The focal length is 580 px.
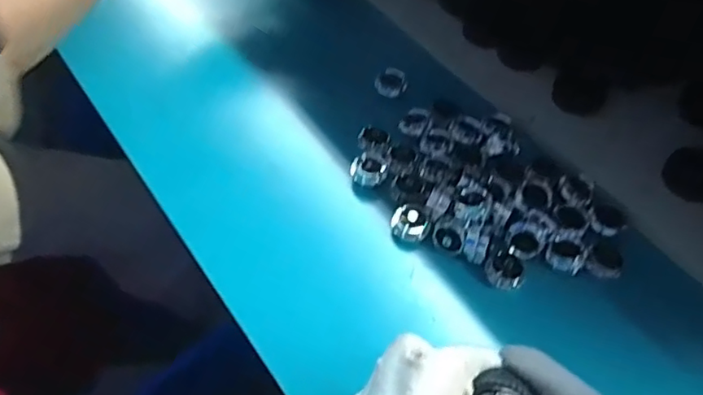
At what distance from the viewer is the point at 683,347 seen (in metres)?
0.378

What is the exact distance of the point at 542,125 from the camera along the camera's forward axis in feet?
1.432

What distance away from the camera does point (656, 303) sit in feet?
1.226

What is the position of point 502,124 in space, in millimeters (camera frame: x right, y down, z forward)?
(112, -54, 430)

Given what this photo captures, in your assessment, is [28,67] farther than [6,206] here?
No

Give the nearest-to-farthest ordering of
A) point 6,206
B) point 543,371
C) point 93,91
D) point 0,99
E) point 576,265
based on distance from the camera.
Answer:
point 543,371, point 576,265, point 0,99, point 93,91, point 6,206

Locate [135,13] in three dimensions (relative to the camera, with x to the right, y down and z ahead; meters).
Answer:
(-0.203, -0.173, 0.543)

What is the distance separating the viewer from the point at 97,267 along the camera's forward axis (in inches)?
33.50

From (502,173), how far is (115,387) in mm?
750

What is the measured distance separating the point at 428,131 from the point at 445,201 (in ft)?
0.218

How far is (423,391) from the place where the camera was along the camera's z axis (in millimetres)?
239

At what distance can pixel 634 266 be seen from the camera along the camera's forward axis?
37.1 cm

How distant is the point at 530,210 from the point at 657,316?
0.349 feet

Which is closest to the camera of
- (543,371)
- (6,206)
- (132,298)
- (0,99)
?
(543,371)

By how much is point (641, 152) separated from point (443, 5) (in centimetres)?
21.1

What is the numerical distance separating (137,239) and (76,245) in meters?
0.084

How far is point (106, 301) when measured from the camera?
2.869 ft

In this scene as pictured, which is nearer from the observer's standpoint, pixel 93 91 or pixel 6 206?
pixel 93 91

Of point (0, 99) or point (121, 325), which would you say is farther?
point (121, 325)

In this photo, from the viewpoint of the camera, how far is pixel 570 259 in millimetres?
364

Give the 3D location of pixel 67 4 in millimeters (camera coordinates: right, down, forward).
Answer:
(-205, -139, 417)

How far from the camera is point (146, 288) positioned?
0.892 meters

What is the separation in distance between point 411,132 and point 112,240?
1.940 feet
